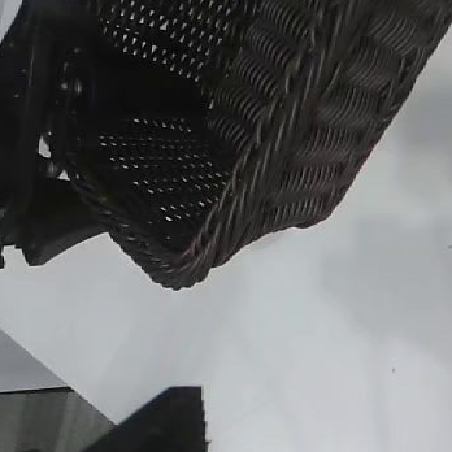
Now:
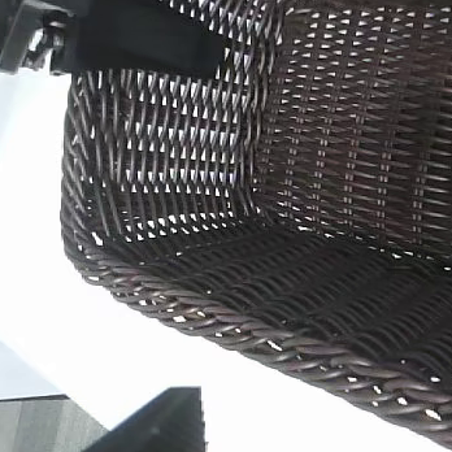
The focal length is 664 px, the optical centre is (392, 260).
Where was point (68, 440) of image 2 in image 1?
[72, 432]
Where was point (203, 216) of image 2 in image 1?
moved
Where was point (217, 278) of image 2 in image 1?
moved
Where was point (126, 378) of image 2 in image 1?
[130, 370]
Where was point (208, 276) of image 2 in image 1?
moved
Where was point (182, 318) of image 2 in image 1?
moved
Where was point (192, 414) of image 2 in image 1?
on the gripper
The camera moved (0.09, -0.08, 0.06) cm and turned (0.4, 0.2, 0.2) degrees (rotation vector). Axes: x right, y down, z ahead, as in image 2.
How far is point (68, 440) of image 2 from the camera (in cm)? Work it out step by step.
In image 1: (72, 432)
Lens distortion: small
Corrected for the turn = (72, 432) rotated by (-0.4, -0.2, -0.2) degrees = (69, 438)
Shift in y = 438 − 440 = -2 px, too small to triangulate
Depth by eye ≈ 165.3 cm
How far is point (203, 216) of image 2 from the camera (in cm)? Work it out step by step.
In image 1: it moved, so can't triangulate
Depth by eye ≈ 35.5 cm
